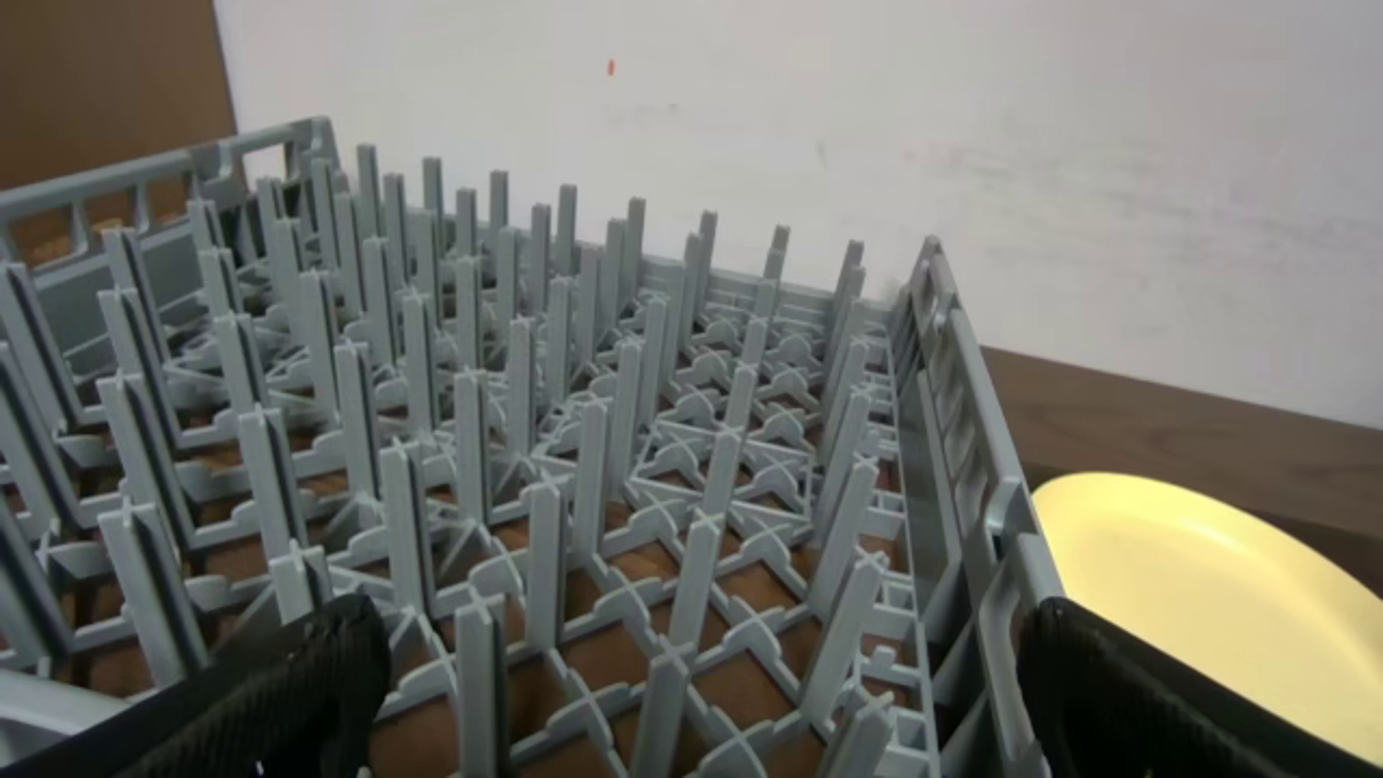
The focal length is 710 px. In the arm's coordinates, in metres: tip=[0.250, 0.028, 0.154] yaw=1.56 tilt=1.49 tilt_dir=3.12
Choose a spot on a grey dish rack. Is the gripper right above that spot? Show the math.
Grey dish rack: pixel (562, 498)
Going straight down, the gripper lands: below the picture
Error right in the picture ≈ -0.032 m
Error up in the picture ≈ 0.115 m
Picture right, in the arm's axes = (cos(yaw), sin(yaw)) = (cos(1.56), sin(1.56)) = (0.011, 1.000)
Picture up, in the arm's axes = (-sin(yaw), cos(yaw)) = (-1.000, 0.011)
Move = error right * picture right + error up * picture up = -0.032 * (0.011, 1.000) + 0.115 * (-1.000, 0.011) = (-0.115, -0.031) m
Goal = tip + move = (0.250, 0.028) + (-0.115, -0.031) = (0.135, -0.003) m
Distance to move = sqrt((-0.115)^2 + (-0.031)^2) = 0.119 m
Lined up (within 0.02 m)? 0.119 >= 0.02, so no
